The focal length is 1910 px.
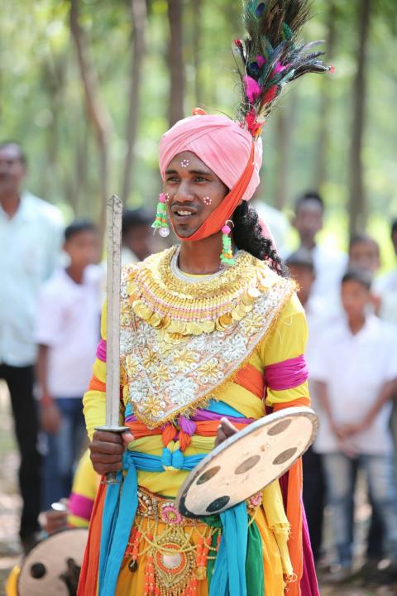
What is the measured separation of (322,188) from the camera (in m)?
40.0

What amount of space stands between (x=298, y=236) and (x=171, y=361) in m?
10.2

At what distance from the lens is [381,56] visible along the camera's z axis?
3181 centimetres

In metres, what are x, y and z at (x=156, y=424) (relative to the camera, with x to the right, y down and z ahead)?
(-0.15, 0.47, 7.06)

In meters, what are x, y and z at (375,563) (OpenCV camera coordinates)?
(1.21, 1.82, 13.10)

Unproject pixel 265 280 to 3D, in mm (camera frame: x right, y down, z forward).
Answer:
(251, -67, 7200)

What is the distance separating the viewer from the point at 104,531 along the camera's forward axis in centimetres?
717

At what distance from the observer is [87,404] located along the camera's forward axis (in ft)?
24.2

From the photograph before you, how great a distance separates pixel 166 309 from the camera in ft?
23.6

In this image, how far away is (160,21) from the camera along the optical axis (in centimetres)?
3312

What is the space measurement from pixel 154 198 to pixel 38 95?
4192mm

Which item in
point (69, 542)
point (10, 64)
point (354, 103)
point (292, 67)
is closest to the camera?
point (292, 67)

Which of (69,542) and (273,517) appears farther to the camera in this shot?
(69,542)

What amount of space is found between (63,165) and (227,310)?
42331 millimetres

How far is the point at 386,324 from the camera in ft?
45.8

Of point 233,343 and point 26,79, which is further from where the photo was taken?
point 26,79

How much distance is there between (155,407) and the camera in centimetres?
707

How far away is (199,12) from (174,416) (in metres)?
18.6

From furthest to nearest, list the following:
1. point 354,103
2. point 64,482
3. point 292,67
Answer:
point 354,103 > point 64,482 > point 292,67

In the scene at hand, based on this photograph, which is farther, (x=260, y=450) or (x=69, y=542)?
(x=69, y=542)

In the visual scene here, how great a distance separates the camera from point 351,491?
13537 mm

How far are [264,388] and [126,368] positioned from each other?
53 centimetres

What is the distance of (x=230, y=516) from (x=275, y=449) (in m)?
0.38
